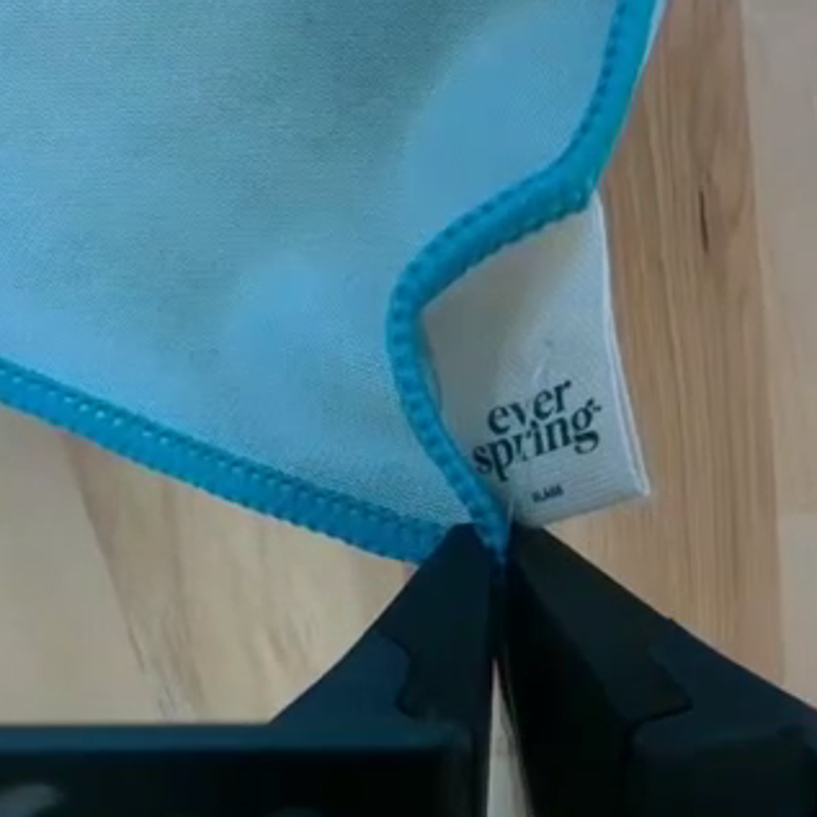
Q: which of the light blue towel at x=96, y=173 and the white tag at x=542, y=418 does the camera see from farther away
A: The farther one is the light blue towel.
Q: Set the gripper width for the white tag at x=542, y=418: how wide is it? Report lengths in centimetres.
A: About 2.5 cm.
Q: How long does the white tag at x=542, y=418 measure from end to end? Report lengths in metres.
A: That's around 0.038 m.
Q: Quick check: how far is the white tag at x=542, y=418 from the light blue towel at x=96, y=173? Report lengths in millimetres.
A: The distance is about 83 mm.
